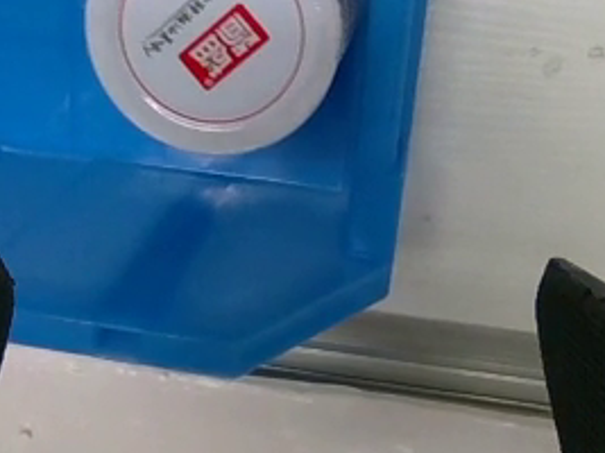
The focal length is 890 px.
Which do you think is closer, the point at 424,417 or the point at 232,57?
the point at 232,57

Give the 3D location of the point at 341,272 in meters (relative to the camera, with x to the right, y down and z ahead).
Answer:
(0.011, 0.013, 0.256)

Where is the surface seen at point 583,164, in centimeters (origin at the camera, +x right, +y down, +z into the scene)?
(9.7, -2.2, 30.3)

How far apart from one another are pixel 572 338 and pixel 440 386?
0.220 m

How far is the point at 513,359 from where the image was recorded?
0.337 metres

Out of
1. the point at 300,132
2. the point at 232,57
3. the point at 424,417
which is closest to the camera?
the point at 232,57

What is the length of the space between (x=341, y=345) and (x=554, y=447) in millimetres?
90

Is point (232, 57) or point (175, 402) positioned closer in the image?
point (232, 57)

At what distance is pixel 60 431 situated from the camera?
373 mm

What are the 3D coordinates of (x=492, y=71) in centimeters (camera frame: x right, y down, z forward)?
(6.4, -5.2, 29.5)

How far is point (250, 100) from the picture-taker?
0.685ft

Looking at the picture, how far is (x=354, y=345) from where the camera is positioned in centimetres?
34.5

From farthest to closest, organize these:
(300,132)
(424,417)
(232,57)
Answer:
(424,417) > (300,132) > (232,57)

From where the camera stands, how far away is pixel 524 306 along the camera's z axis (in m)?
0.327

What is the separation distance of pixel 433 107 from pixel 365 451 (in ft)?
0.463

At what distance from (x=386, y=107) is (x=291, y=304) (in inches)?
2.49

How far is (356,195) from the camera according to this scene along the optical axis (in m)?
0.270

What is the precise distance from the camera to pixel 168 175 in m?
0.319

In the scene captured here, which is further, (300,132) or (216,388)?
(216,388)

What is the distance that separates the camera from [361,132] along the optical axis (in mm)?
261

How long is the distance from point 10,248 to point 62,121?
7.7 cm

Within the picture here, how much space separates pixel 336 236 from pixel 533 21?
96 mm

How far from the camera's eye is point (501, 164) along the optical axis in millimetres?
307
